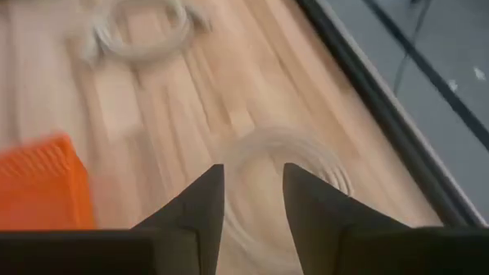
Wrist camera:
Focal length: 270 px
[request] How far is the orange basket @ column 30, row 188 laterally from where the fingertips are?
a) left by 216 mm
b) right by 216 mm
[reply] a
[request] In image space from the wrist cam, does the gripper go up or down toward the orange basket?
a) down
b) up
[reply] a
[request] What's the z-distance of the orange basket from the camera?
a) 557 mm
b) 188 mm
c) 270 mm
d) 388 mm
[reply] c
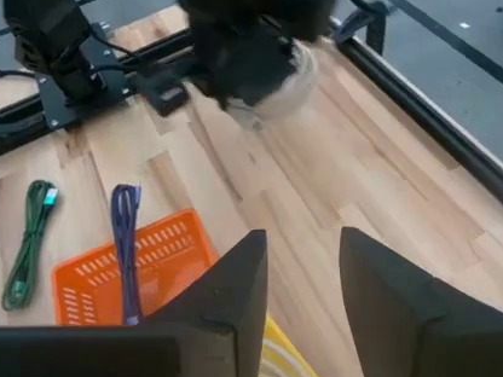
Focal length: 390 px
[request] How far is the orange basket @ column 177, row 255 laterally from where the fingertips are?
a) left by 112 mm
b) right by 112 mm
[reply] a
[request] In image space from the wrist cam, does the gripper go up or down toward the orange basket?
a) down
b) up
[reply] a
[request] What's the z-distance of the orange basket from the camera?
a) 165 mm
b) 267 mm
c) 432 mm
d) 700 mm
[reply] c
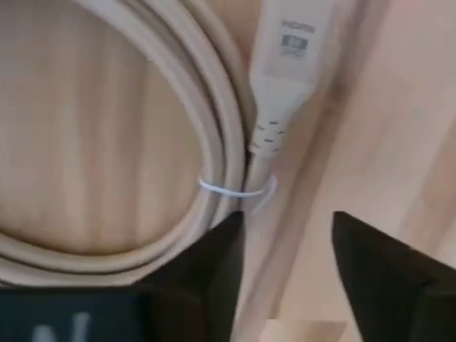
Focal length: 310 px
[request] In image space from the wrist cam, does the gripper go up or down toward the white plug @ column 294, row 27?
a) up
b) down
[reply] a
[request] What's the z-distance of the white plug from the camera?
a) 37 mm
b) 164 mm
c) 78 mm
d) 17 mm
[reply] c
